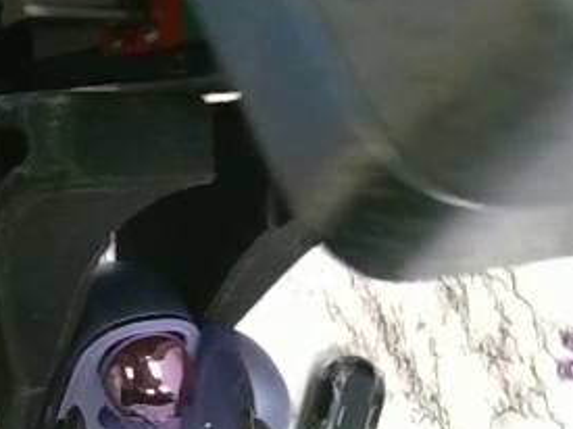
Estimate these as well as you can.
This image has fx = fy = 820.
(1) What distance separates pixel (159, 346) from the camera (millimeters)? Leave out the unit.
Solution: 155
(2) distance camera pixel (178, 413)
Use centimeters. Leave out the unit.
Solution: 15.9
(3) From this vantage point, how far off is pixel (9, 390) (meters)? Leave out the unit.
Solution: 0.155
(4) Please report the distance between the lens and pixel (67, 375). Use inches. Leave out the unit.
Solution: 5.9
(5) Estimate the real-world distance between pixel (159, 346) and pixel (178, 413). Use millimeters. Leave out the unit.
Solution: 15
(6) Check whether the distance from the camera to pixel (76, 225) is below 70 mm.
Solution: nope
